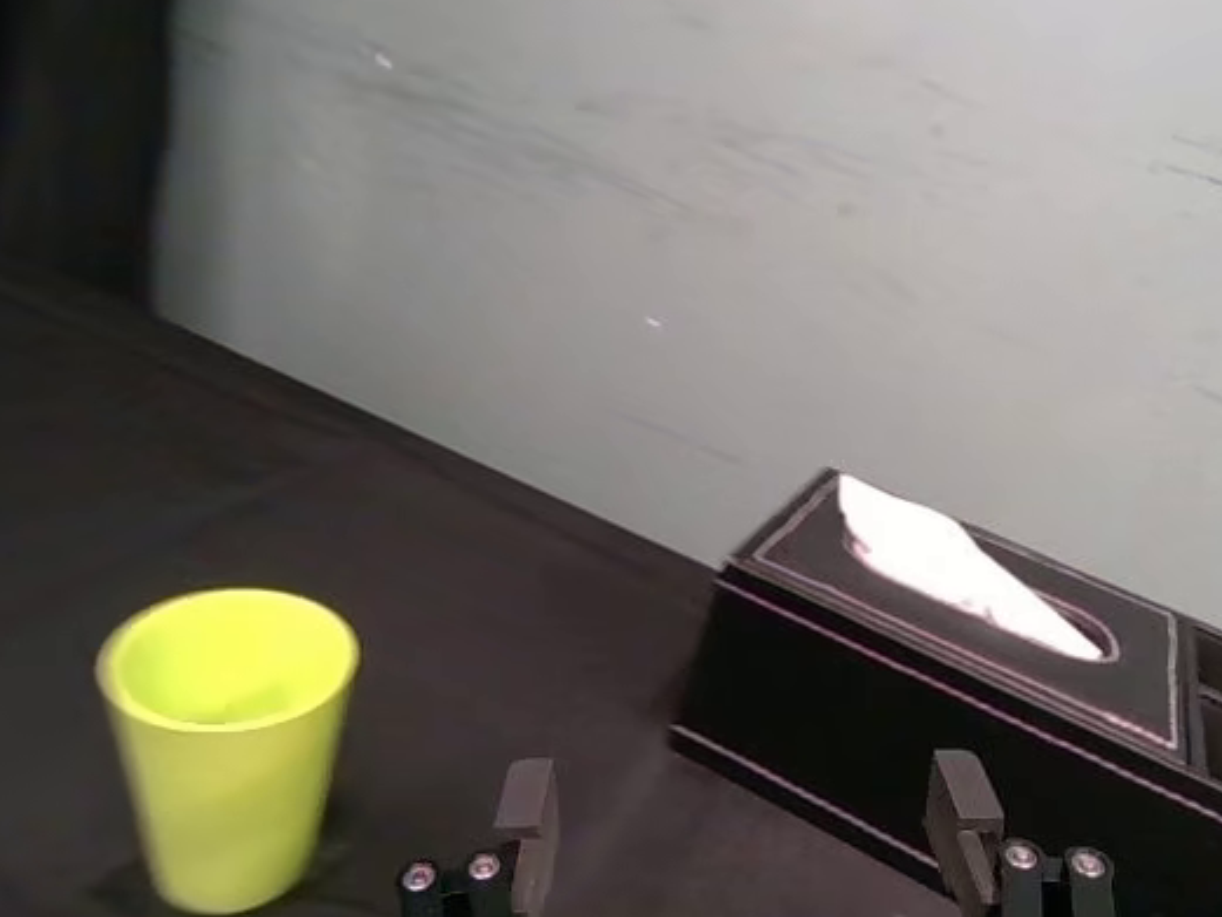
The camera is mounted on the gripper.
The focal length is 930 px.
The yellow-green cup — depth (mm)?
Measured from the camera, the yellow-green cup is 293 mm away.
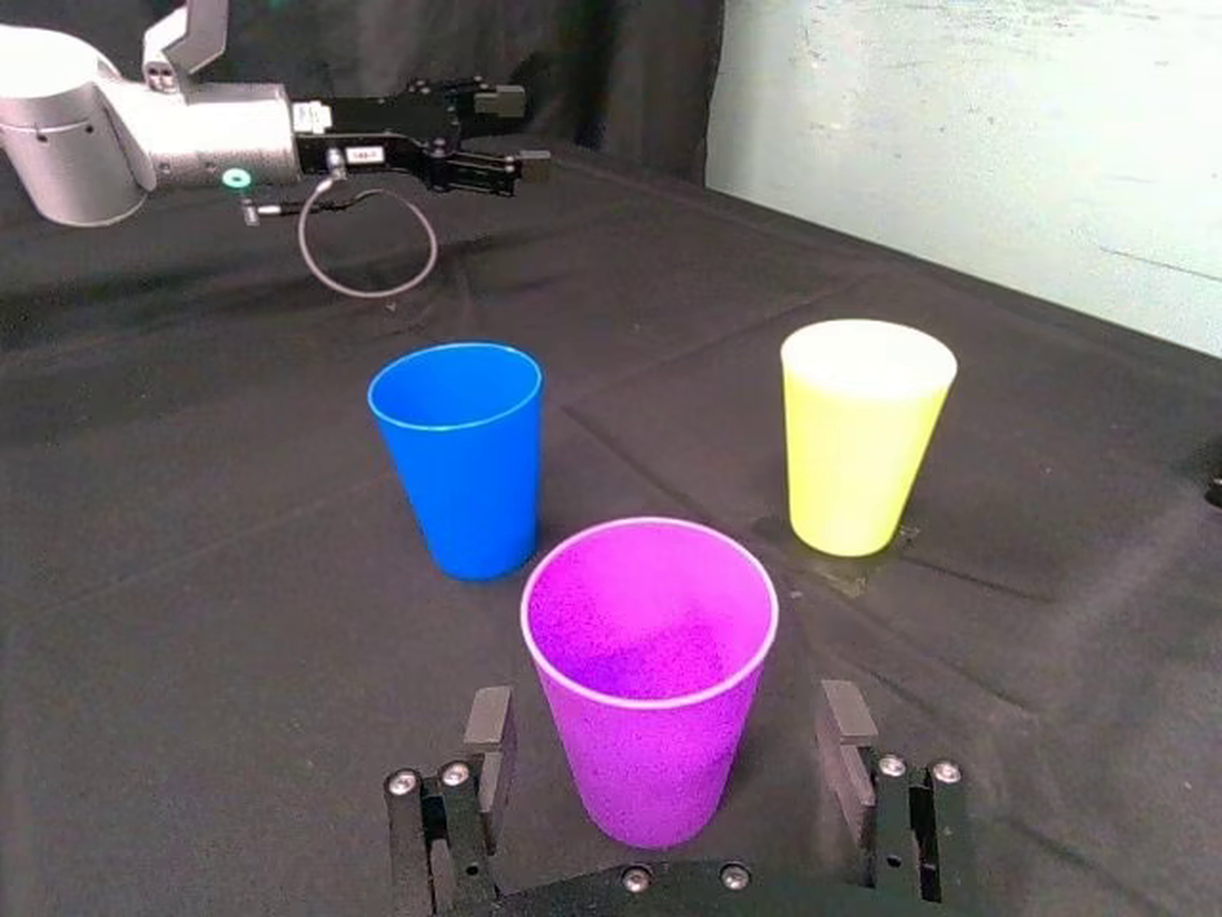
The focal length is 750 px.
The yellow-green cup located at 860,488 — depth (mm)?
Measured from the camera, the yellow-green cup located at 860,488 is 286 mm away.
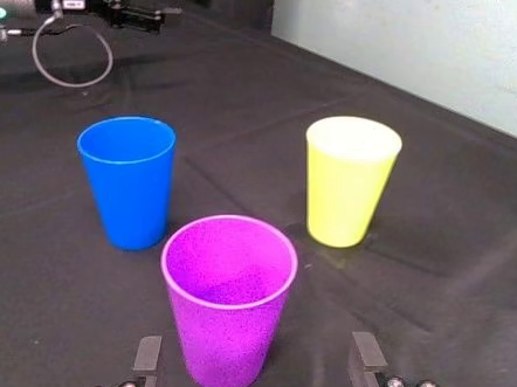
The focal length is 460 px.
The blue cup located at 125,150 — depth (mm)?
Measured from the camera, the blue cup located at 125,150 is 340 mm away.
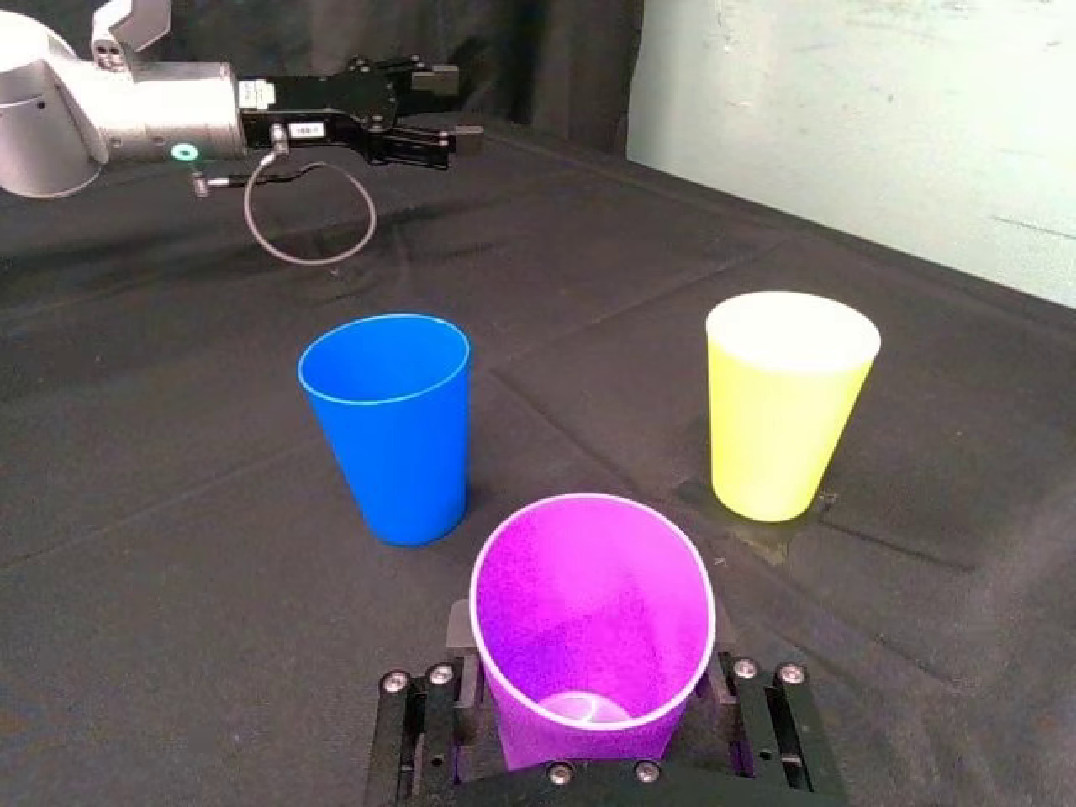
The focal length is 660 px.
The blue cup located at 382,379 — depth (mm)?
Measured from the camera, the blue cup located at 382,379 is 284 mm away.
